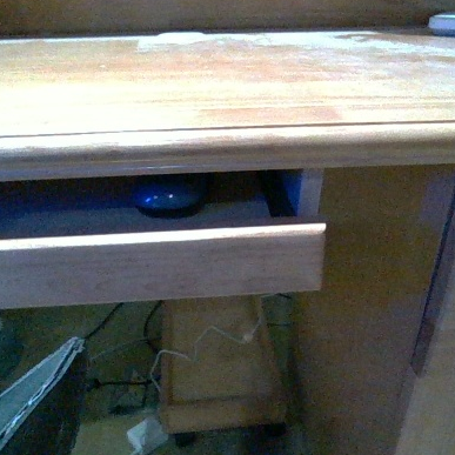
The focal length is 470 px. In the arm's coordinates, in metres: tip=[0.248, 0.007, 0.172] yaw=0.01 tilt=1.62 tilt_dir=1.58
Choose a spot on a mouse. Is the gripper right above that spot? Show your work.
Mouse: at (174, 195)
Going straight down, the gripper lands at: (273, 399)
Error right in the picture ~ -0.049 m
Error up in the picture ~ 0.199 m
Picture right, in the arm's axes = (cos(yaw), sin(yaw)) = (cos(0.01), sin(0.01)) = (1.000, 0.010)
Picture up, in the arm's axes = (-sin(yaw), cos(yaw)) = (-0.010, 1.000)
Move = error right * picture right + error up * picture up = -0.049 * (1.000, 0.010) + 0.199 * (-0.010, 1.000) = (-0.051, 0.199) m
Goal = tip + move = (0.248, 0.007) + (-0.051, 0.199) = (0.197, 0.206) m
Length of the move = sqrt((-0.051)**2 + 0.199**2) = 0.205 m
Lined up (within 0.02 m)? 0.205 >= 0.02, so no
